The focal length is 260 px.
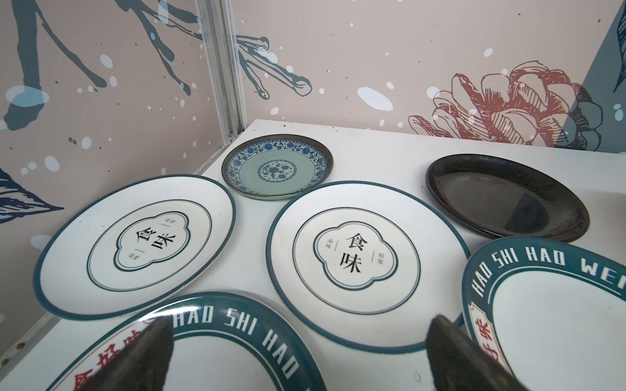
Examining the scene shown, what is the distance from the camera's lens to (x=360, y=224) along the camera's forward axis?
0.294 metres

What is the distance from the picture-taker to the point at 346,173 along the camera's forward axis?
36.9 centimetres

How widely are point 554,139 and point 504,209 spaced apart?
0.226m

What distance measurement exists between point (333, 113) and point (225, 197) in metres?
0.272

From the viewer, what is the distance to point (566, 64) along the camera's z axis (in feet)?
1.241

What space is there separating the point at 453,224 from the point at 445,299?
0.095m

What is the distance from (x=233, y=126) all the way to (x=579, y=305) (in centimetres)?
51.6

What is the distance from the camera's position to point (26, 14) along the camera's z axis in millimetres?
205

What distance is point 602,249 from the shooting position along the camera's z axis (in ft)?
0.904

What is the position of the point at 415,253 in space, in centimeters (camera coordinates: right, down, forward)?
(9.8, 5.1, 26.6)

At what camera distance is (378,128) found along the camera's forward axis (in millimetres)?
482

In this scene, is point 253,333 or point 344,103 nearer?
point 253,333

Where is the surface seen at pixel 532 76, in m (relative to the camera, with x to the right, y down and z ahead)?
(0.318, -0.163, 0.394)

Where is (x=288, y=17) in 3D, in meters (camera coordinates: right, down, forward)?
(-0.041, -0.274, 0.413)

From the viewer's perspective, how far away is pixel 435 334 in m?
0.097

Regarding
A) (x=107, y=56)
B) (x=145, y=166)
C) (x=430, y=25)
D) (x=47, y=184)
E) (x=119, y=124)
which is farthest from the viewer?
(x=430, y=25)

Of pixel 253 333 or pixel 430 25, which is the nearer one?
pixel 253 333

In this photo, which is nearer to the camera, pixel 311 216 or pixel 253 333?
pixel 253 333

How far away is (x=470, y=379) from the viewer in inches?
3.11

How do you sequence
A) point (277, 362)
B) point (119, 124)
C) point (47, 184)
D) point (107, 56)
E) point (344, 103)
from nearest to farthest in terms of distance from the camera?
point (277, 362), point (47, 184), point (107, 56), point (119, 124), point (344, 103)

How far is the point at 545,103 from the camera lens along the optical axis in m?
0.409

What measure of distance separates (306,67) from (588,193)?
41.5 cm

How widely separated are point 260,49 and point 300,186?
0.880 feet
